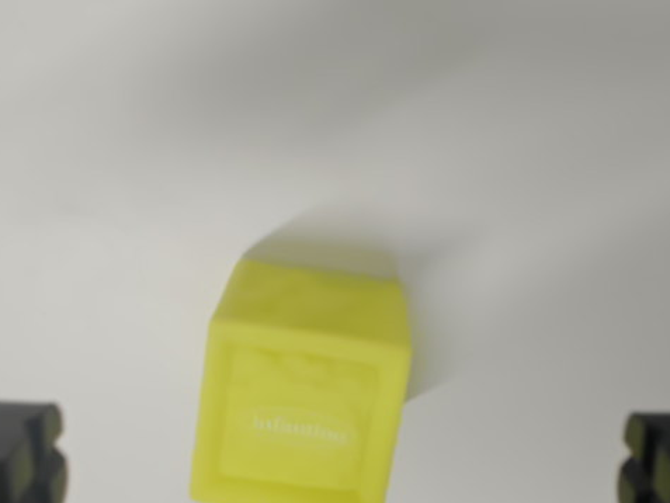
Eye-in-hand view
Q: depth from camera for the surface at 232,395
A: 19.0 centimeters
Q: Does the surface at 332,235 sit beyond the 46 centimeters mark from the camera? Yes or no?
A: no
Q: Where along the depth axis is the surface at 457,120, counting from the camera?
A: 22.1 centimeters
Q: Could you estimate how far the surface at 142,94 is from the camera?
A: 22.2 centimeters
